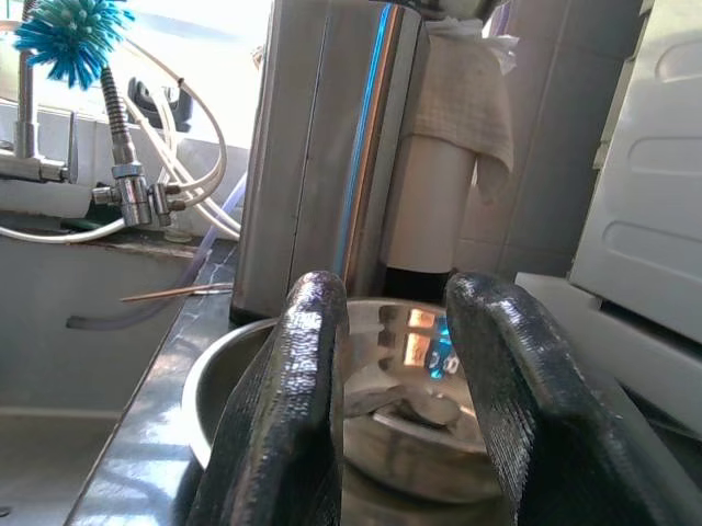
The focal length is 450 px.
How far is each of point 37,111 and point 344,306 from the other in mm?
555

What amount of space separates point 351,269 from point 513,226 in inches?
16.04

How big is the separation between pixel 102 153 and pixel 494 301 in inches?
22.06

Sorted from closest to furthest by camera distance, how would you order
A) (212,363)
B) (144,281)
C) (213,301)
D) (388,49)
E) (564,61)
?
(212,363)
(388,49)
(213,301)
(144,281)
(564,61)

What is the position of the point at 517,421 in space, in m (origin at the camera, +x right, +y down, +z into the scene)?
(0.025, 0.024, 0.064)

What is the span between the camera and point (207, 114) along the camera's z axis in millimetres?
425

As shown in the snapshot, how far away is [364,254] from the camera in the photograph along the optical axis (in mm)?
324

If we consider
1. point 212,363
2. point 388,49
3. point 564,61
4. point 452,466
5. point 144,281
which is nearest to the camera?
point 452,466

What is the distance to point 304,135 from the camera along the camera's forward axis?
11.90 inches

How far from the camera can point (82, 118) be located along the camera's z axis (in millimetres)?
500

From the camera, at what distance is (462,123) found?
0.45 m

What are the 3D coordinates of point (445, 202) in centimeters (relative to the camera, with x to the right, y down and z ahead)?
(10.2, -6.0, 46.3)

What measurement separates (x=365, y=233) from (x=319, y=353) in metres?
0.26

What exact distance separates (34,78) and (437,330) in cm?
50.0

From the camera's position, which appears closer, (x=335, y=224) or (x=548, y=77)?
(x=335, y=224)

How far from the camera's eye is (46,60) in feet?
1.10

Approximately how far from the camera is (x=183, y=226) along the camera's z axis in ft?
1.77

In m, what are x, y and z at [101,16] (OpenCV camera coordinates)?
(-0.199, -0.194, 0.345)

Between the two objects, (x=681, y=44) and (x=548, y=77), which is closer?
(x=681, y=44)

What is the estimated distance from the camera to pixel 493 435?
75 mm

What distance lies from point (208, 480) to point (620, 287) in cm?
46.8

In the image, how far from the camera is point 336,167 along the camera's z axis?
303 millimetres

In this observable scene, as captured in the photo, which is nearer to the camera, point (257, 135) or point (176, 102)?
point (257, 135)
